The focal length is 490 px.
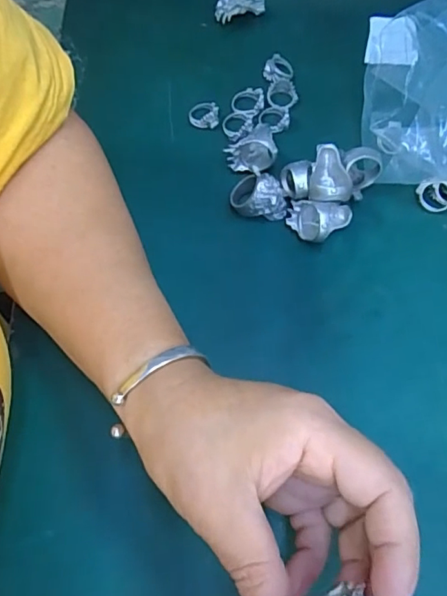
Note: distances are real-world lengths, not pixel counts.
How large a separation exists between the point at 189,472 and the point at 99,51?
1.141 feet

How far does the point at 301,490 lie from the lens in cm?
20.4

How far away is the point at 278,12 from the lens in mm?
411

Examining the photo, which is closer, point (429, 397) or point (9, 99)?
point (9, 99)

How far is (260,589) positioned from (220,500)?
3.3cm

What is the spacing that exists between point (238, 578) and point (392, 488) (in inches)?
2.49

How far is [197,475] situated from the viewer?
17.6 cm

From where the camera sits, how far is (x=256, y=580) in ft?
0.56

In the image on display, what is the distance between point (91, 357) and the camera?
218 mm

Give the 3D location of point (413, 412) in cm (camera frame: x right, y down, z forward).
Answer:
(10.8, 6.5, 27.4)

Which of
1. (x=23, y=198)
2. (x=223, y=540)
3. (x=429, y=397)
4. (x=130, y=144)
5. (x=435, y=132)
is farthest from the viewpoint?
(x=130, y=144)

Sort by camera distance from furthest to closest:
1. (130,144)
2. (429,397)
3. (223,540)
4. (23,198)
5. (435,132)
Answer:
(130,144) → (435,132) → (429,397) → (23,198) → (223,540)

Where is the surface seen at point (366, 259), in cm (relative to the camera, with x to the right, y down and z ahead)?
(9.1, -2.5, 31.2)

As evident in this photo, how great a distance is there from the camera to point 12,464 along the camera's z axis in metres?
0.26

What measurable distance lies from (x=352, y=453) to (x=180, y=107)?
0.28 meters

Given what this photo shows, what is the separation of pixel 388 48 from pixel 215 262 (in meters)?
0.23

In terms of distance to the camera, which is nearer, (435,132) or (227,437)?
(227,437)

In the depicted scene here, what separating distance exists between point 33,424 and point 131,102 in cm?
24.3

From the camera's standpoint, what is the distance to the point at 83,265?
9.22 inches

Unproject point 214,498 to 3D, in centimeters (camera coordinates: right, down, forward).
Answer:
(-0.3, 7.2, 17.4)

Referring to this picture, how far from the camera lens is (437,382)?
0.28 metres

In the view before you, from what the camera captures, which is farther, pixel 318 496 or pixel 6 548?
pixel 6 548

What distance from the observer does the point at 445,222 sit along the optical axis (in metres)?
0.32
